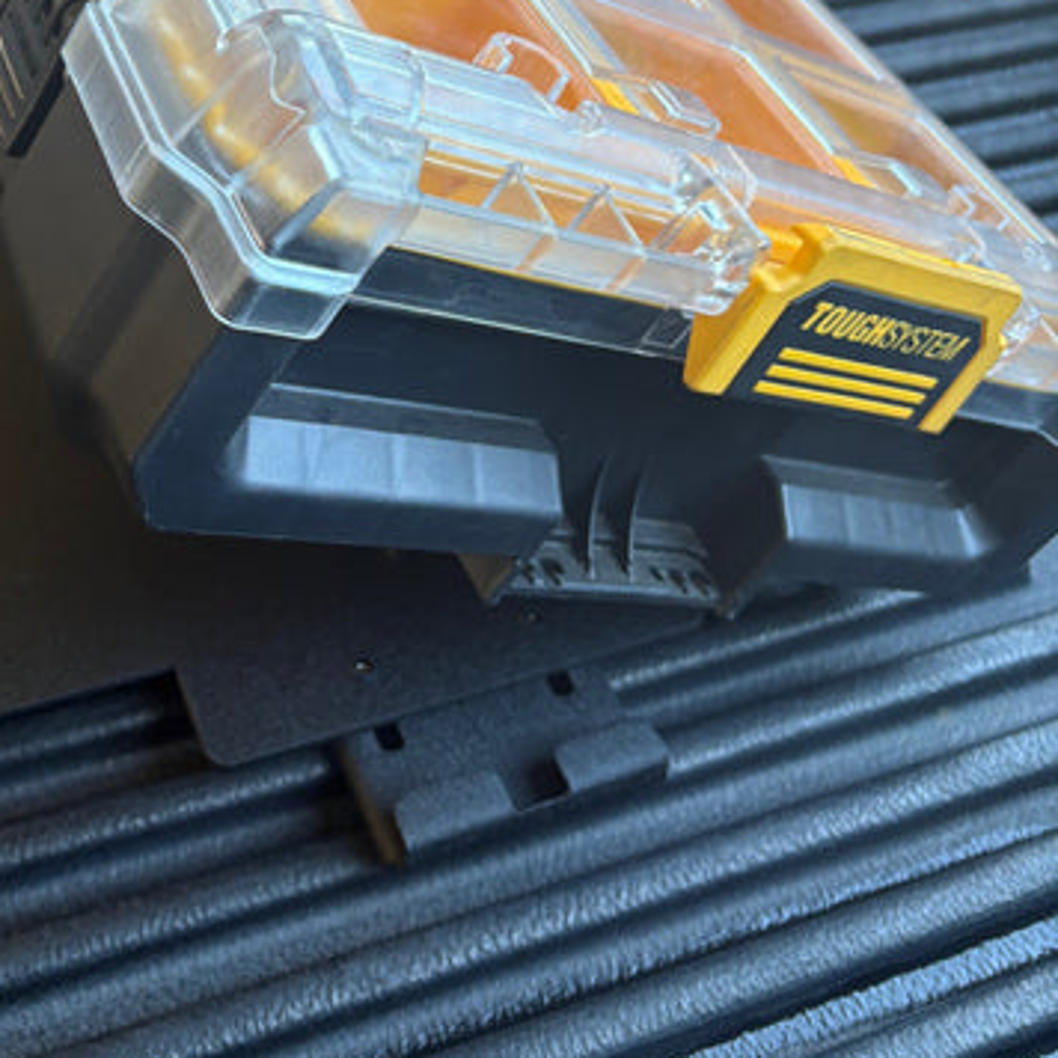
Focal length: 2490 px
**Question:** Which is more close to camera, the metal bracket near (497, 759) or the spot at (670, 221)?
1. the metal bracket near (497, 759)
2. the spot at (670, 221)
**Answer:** 2. the spot at (670, 221)

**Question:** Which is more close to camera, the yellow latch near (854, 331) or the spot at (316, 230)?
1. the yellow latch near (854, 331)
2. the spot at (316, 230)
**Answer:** 2. the spot at (316, 230)

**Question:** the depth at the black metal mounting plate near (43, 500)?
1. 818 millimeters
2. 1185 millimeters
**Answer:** 1. 818 millimeters

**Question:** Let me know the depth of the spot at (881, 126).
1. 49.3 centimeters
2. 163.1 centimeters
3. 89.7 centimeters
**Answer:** 3. 89.7 centimeters

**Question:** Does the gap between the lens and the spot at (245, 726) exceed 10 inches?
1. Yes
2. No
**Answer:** 1. Yes

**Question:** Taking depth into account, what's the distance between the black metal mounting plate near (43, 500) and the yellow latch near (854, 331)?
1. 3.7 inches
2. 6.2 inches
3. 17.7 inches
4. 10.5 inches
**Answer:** 4. 10.5 inches

